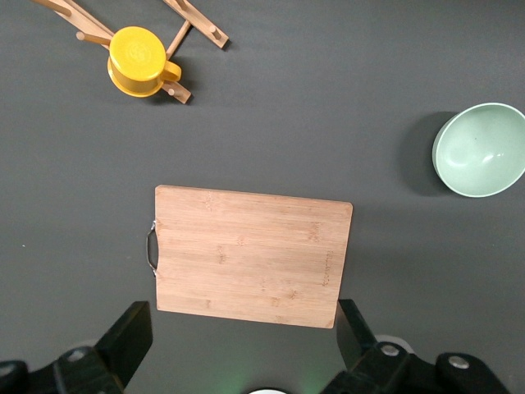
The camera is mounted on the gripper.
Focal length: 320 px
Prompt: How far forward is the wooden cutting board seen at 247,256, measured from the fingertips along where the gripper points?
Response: 384 mm.

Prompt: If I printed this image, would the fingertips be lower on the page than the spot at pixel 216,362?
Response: No.

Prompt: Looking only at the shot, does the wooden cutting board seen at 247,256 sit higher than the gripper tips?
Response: Yes.

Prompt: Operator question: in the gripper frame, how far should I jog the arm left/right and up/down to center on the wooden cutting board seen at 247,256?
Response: 21 mm to the left and 69 mm down.

